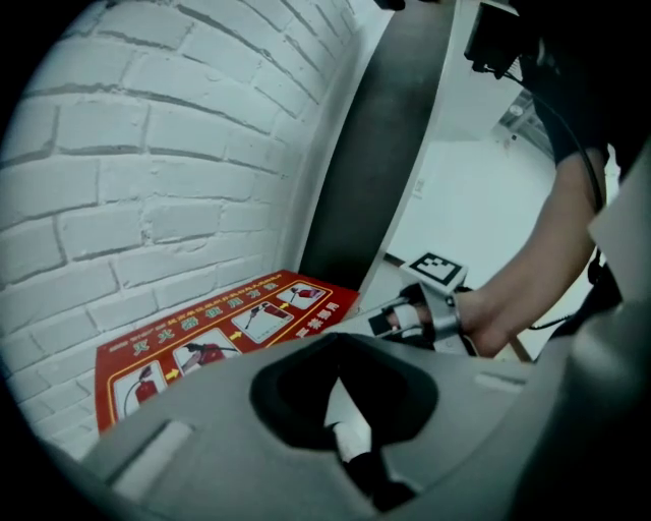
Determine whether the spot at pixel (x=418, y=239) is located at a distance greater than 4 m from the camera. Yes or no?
no
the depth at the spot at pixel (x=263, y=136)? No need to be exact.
0.22 m
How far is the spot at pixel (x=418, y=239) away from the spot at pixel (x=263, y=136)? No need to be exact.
2.99 m
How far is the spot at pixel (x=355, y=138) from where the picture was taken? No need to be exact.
0.32 m
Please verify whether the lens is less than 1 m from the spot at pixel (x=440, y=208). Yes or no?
no
